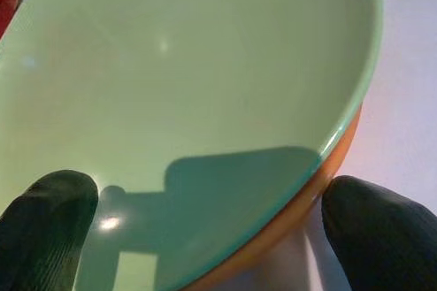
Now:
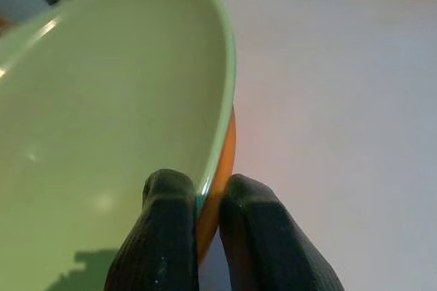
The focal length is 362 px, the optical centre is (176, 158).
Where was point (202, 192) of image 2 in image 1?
moved
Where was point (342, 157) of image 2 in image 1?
out of view
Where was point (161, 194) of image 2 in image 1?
on the gripper
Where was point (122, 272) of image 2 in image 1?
on the gripper
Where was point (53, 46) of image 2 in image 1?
out of view
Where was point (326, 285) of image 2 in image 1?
on the gripper
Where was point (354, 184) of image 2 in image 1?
out of view
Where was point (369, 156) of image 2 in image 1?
out of view
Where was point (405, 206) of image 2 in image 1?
out of view
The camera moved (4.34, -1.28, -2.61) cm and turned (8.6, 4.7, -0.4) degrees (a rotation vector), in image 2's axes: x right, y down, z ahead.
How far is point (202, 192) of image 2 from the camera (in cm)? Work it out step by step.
In image 1: it moved, so can't triangulate
Estimated depth ≈ 9.0 cm
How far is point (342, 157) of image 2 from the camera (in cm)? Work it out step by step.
In image 1: out of view, so can't triangulate
Estimated depth ≈ 13.9 cm
